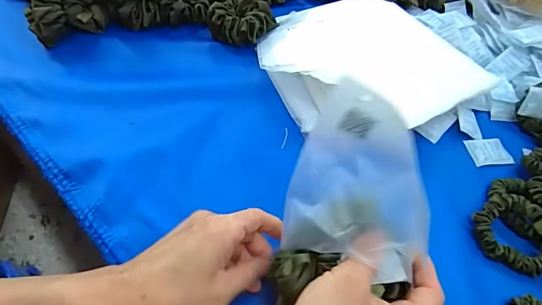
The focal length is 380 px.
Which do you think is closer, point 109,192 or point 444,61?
point 109,192

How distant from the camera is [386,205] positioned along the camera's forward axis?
0.857 feet

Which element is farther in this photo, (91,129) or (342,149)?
(91,129)

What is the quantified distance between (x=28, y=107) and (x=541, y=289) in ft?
1.760

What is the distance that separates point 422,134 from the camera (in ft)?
1.333

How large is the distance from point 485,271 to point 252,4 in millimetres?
410

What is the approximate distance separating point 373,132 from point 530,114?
0.270 m

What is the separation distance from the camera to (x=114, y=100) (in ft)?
1.414

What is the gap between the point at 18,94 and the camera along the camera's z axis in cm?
43.6

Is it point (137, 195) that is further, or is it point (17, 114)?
point (17, 114)

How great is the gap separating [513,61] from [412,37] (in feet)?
0.414

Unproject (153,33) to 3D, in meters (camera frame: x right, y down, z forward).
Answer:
(-0.162, -0.163, 0.521)

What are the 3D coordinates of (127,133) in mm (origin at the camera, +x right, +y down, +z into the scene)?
(-152, -20, 399)

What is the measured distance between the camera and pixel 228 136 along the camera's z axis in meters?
0.409

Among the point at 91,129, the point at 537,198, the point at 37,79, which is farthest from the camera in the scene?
the point at 37,79

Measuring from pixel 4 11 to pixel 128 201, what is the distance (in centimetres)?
39.7

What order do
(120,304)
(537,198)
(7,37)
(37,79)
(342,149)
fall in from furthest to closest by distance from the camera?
1. (7,37)
2. (37,79)
3. (537,198)
4. (342,149)
5. (120,304)

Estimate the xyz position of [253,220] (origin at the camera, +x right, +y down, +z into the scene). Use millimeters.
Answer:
(-13, 51, 281)

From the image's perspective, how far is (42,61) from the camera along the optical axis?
18.70 inches

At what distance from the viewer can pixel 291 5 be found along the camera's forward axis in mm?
573

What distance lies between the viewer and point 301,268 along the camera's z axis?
0.815 feet

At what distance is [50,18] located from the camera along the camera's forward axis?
0.456 m

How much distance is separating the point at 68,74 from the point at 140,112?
0.118 meters
